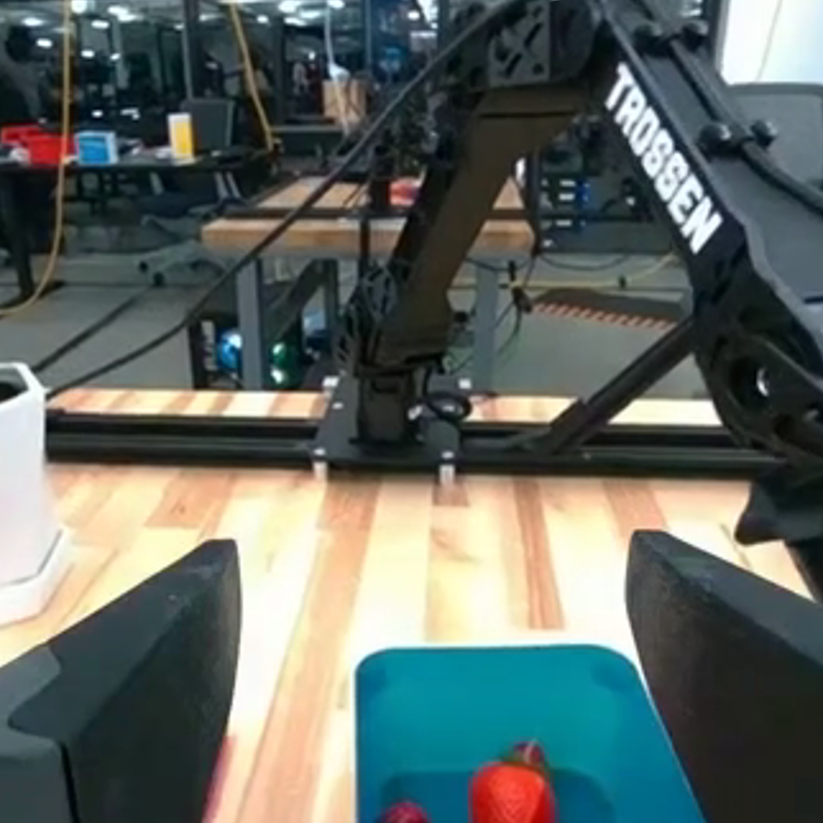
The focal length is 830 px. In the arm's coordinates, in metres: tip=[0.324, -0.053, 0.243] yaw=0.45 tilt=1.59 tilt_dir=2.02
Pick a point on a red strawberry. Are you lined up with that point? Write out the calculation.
Red strawberry: pixel (512, 798)
Going straight down, the gripper lands: below the image
Error right in the image ≈ 0.059 m
Error up in the image ≈ 0.187 m
Image right, in the arm's axes = (cos(yaw), sin(yaw)) = (cos(0.45), sin(0.45)) = (0.900, 0.435)
Image up, in the arm's axes = (-sin(yaw), cos(yaw)) = (-0.435, 0.900)
Move = error right × image right + error up × image up = 0.059 × (0.900, 0.435) + 0.187 × (-0.435, 0.900) = (-0.028, 0.194) m
Target = tip + move = (0.324, -0.053) + (-0.028, 0.194) = (0.296, 0.141) m
Length of the move = √((-0.028)² + 0.194²) = 0.196 m
Lined up (within 0.02 m)? 0.196 ≥ 0.02, so no
